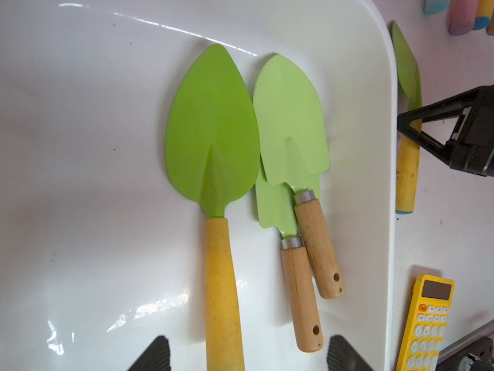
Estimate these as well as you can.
From the camera, which is not to the left of the other, the calculator or the yellow handle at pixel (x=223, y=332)?
the calculator
If depth is the z coordinate along the optical axis, pointing away from the lens, is the depth of the calculator higher than that of the shovel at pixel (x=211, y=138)?
yes
From the camera's view, the shovel is not on which side of the calculator: left or right?
right
A rangefinder aimed at the calculator accidentally measured the shovel instead. Is the resulting reading for the calculator too high or too low?
too low
